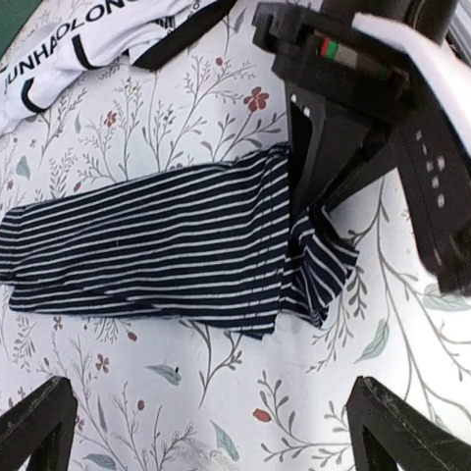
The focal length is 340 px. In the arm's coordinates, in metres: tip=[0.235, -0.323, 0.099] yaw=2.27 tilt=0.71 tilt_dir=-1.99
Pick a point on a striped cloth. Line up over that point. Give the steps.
Striped cloth: pixel (197, 242)
Where the gripper would land: (272, 349)
Error right in the image: about -0.042 m
Error up in the image: about 0.062 m
Image right, in the arm's axes = (cos(yaw), sin(yaw)) = (cos(2.27), sin(2.27)) = (-0.644, 0.765)
Image up, in the arm's axes = (-sin(yaw), cos(yaw)) = (-0.765, -0.644)
Move = error right * image right + error up * image up = -0.042 * (-0.644, 0.765) + 0.062 * (-0.765, -0.644) = (-0.020, -0.072) m
Target = tip + move = (0.235, -0.323) + (-0.020, -0.072) = (0.215, -0.395) m
Length of the move = sqrt((-0.020)^2 + (-0.072)^2) = 0.075 m
Lined up before the move (within 0.02 m)? 0.075 >= 0.02, so no
